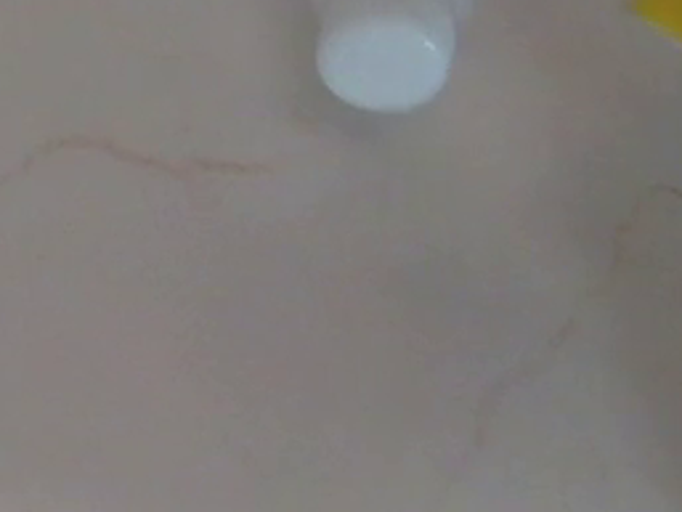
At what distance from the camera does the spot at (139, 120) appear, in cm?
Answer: 30.9 cm
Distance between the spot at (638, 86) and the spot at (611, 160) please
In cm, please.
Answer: 4.6 cm
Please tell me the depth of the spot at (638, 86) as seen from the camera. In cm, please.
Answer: 45.6 cm
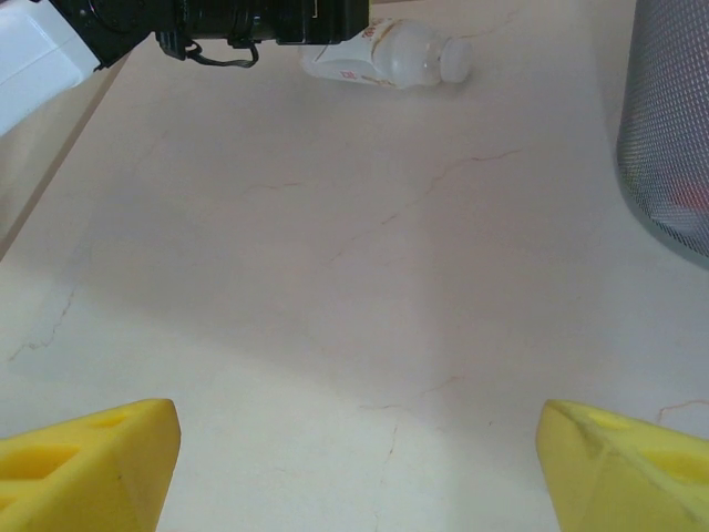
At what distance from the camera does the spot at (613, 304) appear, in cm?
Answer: 32.7 cm
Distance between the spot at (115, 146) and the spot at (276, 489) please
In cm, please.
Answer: 56.2 cm
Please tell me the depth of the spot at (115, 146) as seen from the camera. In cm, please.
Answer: 66.3 cm
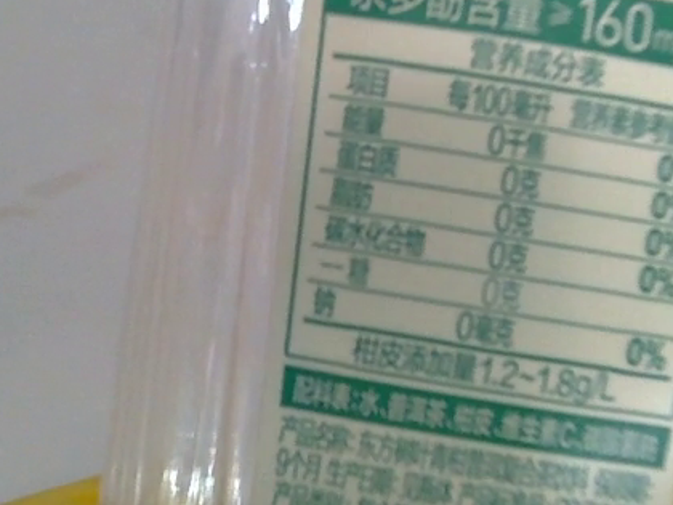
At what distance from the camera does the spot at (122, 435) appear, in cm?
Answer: 21.3 cm
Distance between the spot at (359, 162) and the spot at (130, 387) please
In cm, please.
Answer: 19.5 cm
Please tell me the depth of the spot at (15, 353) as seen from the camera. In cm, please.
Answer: 19.9 cm
